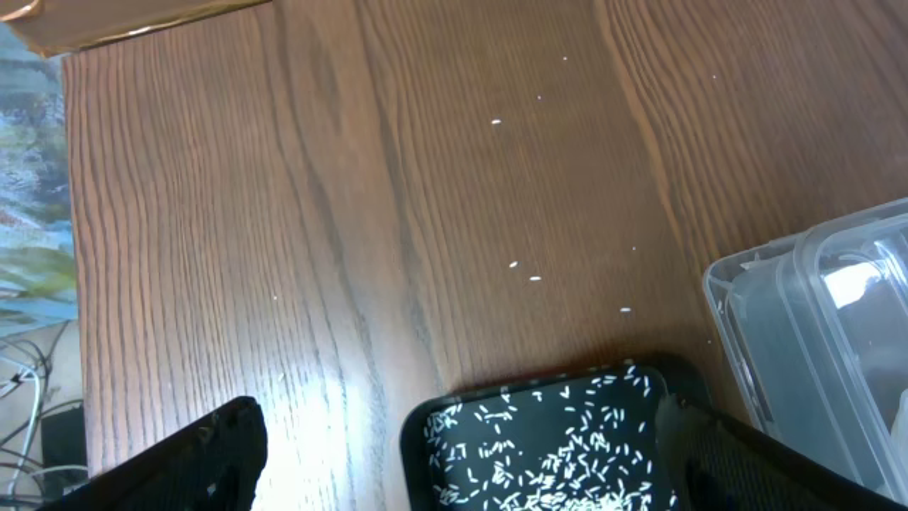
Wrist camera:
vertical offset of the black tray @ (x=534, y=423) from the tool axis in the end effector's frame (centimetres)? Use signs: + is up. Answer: -17
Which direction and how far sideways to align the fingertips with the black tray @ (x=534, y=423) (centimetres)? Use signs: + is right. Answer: 5
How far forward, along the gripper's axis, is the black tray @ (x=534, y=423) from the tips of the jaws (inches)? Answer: 6
